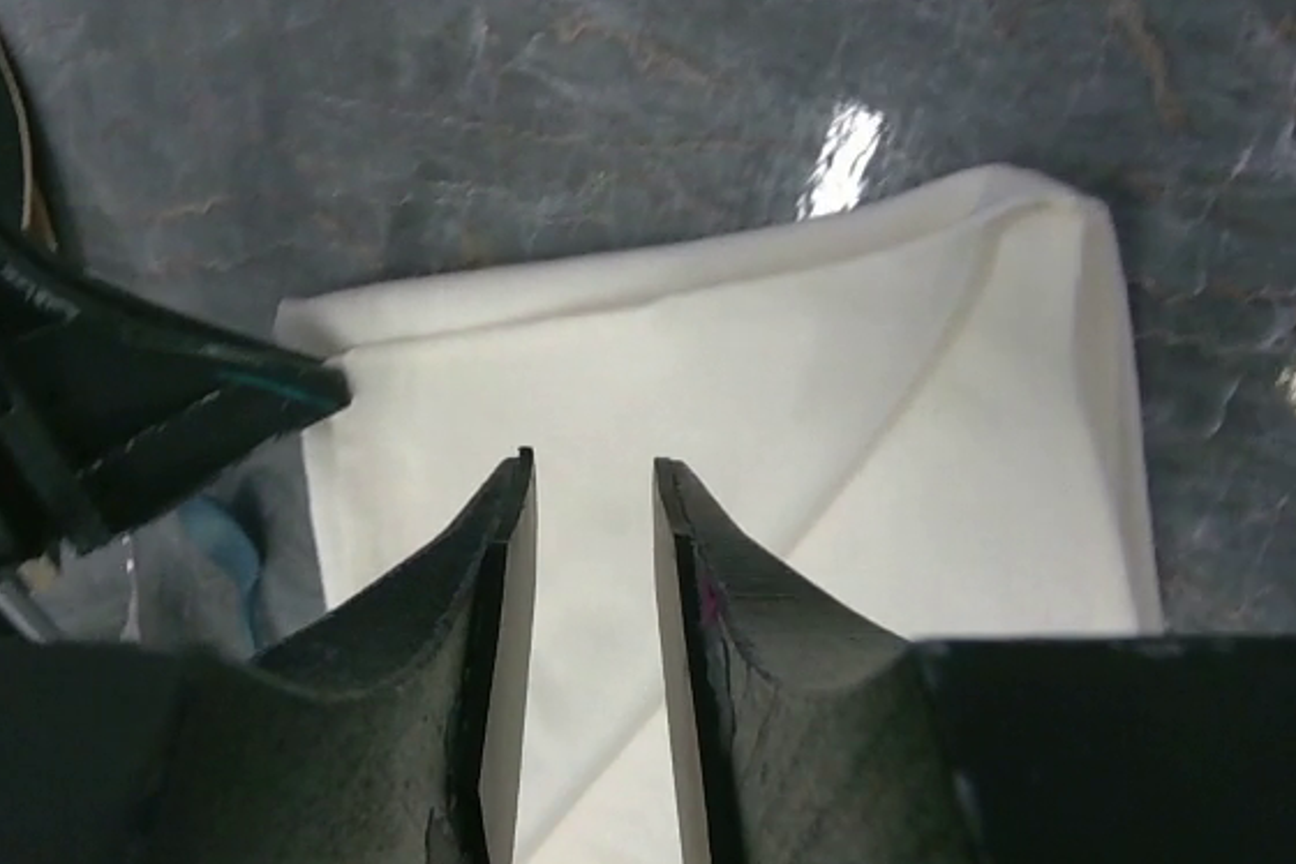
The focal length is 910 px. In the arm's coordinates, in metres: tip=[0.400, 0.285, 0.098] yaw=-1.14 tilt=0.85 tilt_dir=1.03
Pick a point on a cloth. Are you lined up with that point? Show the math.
Cloth: at (895, 382)
Where the gripper would land, going straight down: (779, 386)
Offset right in the image ≈ 0.026 m
Offset up in the image ≈ 0.004 m
Image right, in the arm's axes = (cos(yaw), sin(yaw)) = (cos(-1.14), sin(-1.14)) = (0.418, -0.909)
Image up, in the arm's axes = (-sin(yaw), cos(yaw)) = (0.909, 0.418)
Move = offset right × image right + offset up × image up = 0.026 × (0.418, -0.909) + 0.004 × (0.909, 0.418) = (0.015, -0.022) m
New position = tip + move = (0.400, 0.285) + (0.015, -0.022) = (0.415, 0.263) m
Distance to move = √(0.015² + (-0.022)²) = 0.027 m
Lined up (within 0.02 m)? 0.027 ≥ 0.02, so no
